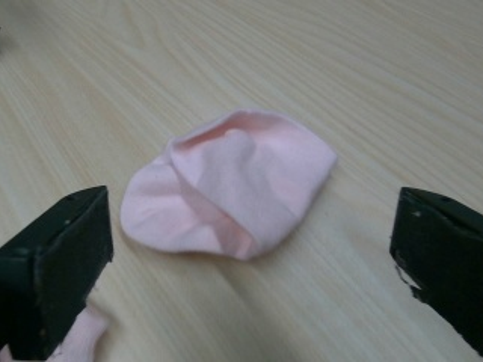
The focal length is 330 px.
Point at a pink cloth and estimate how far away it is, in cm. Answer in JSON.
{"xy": [218, 199], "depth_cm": 15.5}
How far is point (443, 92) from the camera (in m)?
0.223
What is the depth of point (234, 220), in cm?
15.8
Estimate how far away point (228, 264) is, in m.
0.166
